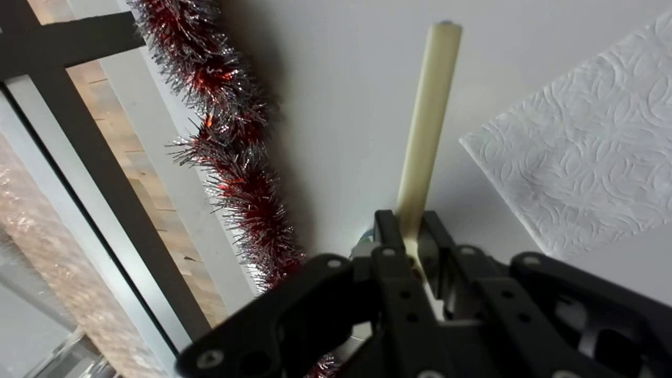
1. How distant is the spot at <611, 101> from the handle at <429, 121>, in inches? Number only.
10.9
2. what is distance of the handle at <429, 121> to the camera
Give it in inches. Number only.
5.5
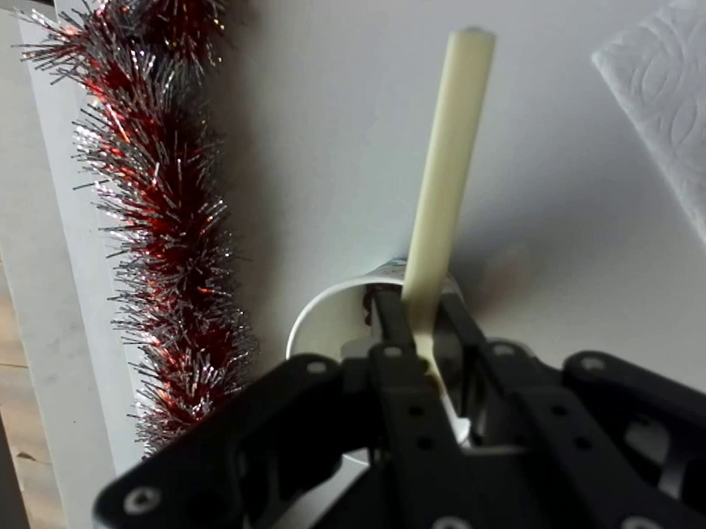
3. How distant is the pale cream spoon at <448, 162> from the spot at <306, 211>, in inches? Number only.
8.6
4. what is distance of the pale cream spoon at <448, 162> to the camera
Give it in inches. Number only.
5.5
